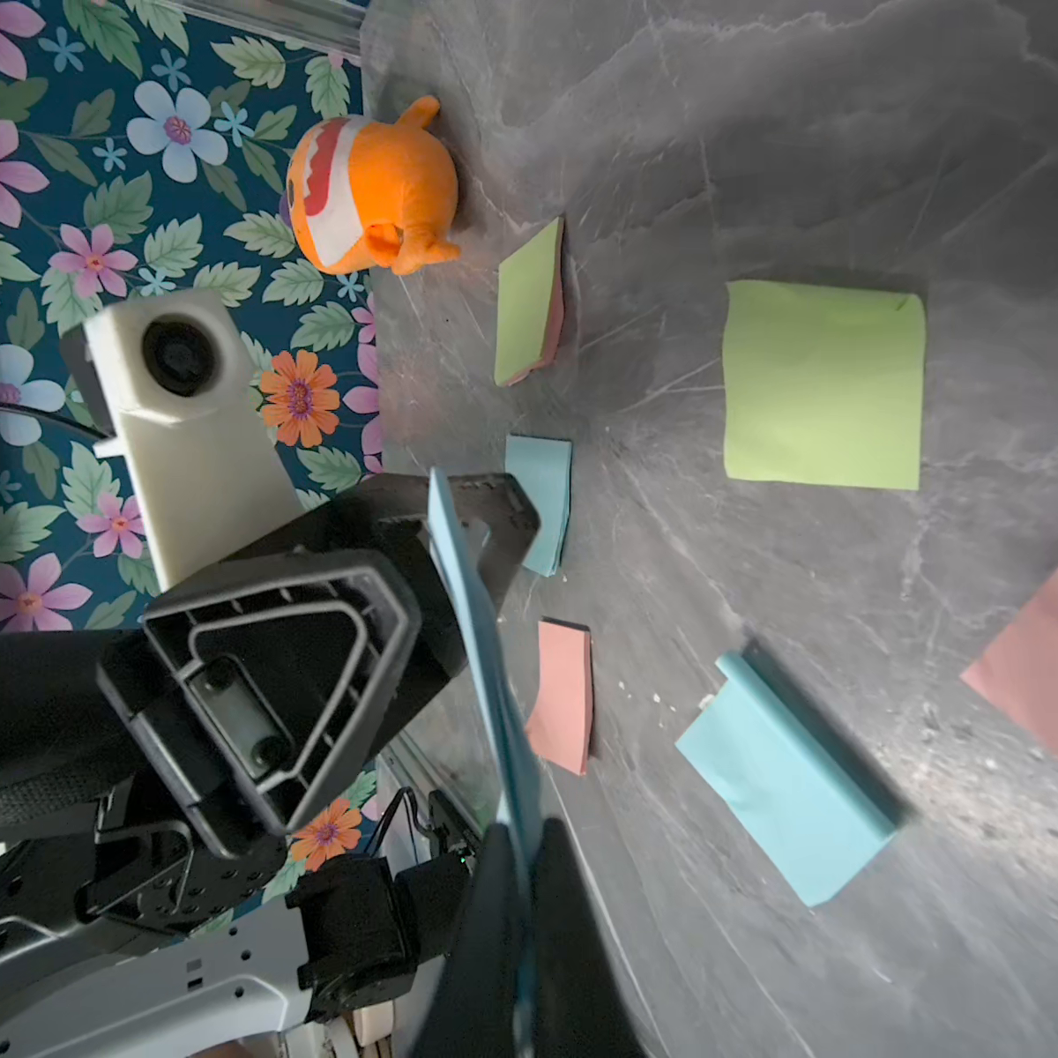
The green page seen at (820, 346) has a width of 7 centimetres.
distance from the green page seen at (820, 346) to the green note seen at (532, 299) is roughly 19 centimetres
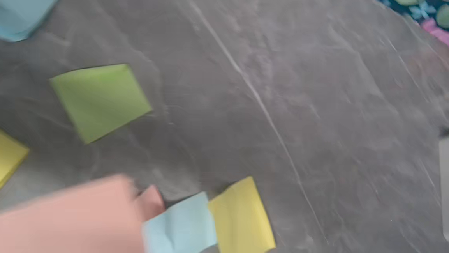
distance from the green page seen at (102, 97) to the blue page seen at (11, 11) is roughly 12 centimetres
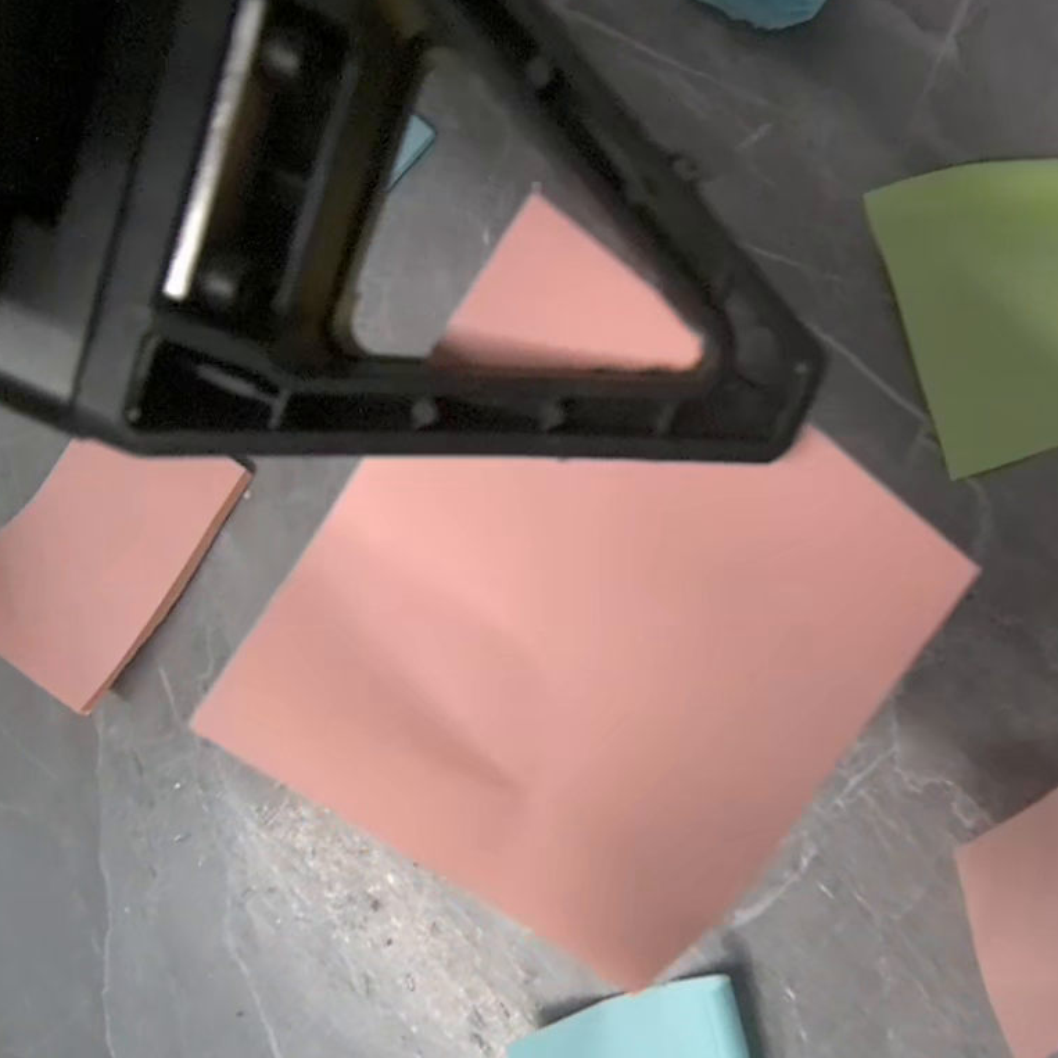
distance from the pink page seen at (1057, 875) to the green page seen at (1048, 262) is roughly 14 centimetres
